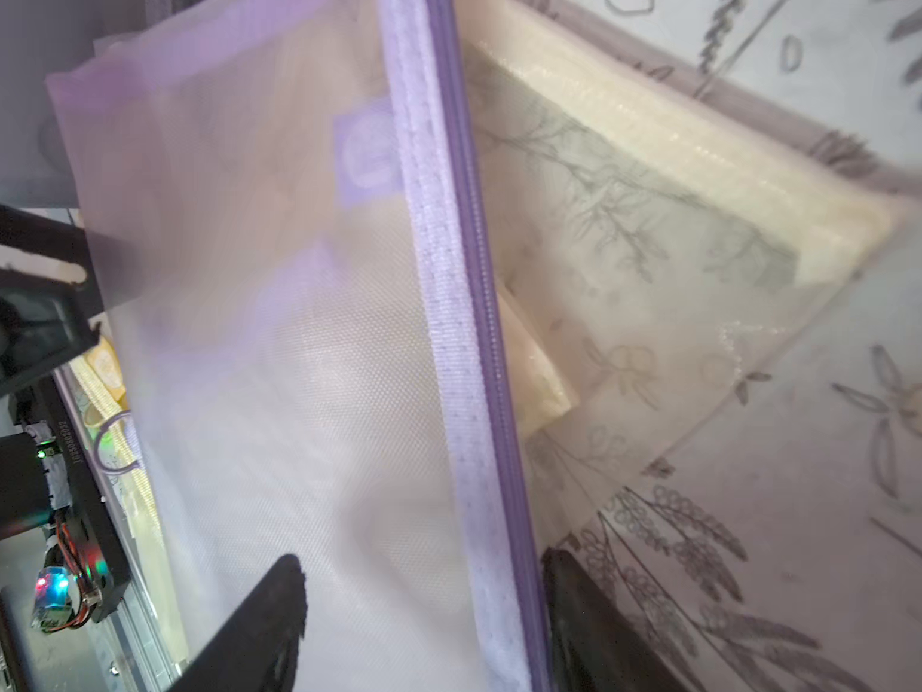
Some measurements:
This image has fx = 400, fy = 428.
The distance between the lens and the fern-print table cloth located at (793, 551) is 7 cm.
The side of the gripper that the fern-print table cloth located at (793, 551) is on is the right.
